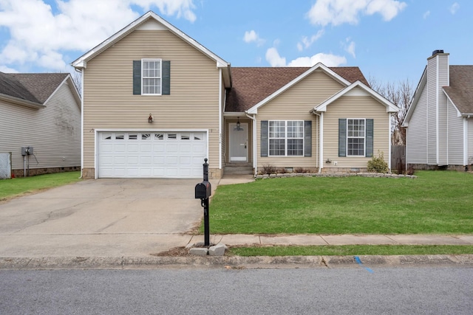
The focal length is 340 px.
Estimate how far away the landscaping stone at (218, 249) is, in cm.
543.8
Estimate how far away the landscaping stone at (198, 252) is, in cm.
546.9
